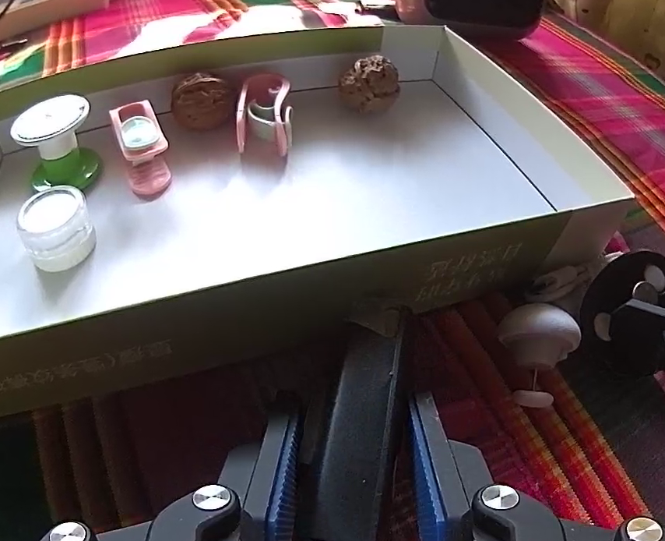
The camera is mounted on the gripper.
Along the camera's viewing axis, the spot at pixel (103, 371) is 0.114 metres out.
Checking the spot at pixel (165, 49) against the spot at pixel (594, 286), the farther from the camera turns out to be the spot at pixel (165, 49).
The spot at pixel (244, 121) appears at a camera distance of 0.192 metres.
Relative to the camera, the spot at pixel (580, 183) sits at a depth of 0.171 metres.
